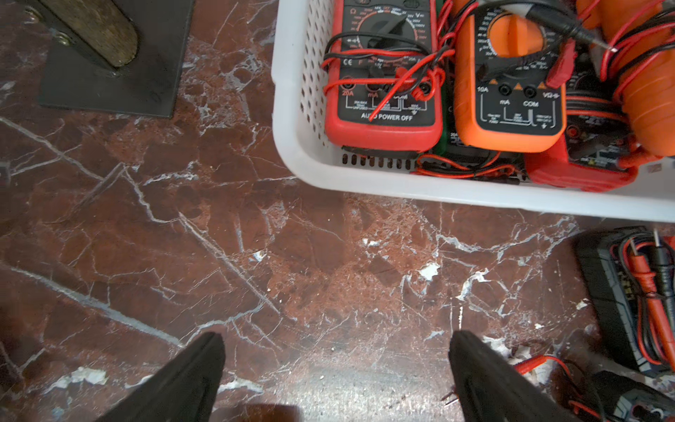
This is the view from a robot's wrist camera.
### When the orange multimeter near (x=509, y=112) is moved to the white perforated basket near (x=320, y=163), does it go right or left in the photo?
Left

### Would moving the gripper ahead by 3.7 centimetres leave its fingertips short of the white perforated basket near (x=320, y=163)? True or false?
True

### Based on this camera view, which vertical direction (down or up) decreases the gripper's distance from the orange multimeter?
Up

